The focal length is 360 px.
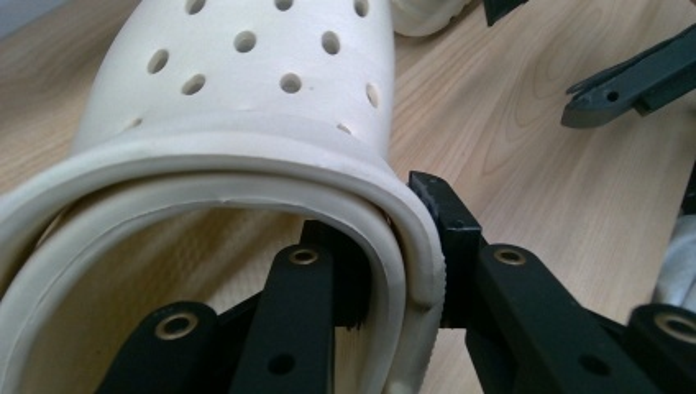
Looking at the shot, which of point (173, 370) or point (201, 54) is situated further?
point (201, 54)

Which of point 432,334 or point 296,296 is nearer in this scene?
point 296,296

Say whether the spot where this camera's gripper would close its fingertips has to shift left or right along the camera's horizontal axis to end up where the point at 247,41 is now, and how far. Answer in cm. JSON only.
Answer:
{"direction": "left", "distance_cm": 3.6}

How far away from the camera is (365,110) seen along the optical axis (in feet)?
0.306

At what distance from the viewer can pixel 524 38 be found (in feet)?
0.800

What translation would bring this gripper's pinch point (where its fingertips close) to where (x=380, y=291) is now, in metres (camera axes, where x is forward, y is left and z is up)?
(-0.033, 0.003, -0.019)

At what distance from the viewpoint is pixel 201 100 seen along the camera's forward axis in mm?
79

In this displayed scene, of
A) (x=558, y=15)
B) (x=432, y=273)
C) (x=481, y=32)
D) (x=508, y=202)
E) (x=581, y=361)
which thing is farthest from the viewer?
(x=558, y=15)

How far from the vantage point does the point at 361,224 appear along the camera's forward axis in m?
0.069

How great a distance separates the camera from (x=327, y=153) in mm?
64

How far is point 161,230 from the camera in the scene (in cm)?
13.7

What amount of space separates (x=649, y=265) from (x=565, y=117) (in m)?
0.166

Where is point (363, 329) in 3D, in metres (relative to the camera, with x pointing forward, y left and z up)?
(0.086, -0.004, -0.032)

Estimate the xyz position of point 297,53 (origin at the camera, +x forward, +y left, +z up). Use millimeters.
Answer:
(91, 13, 37)

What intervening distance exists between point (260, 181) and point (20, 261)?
0.046 m

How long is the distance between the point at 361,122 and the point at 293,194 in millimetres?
36

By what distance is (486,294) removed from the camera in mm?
69

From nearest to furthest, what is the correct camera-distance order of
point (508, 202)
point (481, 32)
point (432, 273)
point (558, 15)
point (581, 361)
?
point (581, 361) < point (432, 273) < point (508, 202) < point (481, 32) < point (558, 15)

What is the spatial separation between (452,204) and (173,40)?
0.260 feet

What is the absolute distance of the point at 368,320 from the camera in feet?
0.276

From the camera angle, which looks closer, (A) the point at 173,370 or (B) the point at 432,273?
(A) the point at 173,370

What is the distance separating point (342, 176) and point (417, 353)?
4.9cm

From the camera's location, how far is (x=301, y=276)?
69mm

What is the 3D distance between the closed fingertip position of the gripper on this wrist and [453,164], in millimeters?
98

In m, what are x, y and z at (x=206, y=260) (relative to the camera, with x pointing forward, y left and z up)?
(0.144, 0.058, -0.026)

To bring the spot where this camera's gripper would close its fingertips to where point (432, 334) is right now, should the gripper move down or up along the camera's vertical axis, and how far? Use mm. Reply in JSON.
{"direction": "down", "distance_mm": 30}

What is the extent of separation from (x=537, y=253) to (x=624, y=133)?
12.8cm
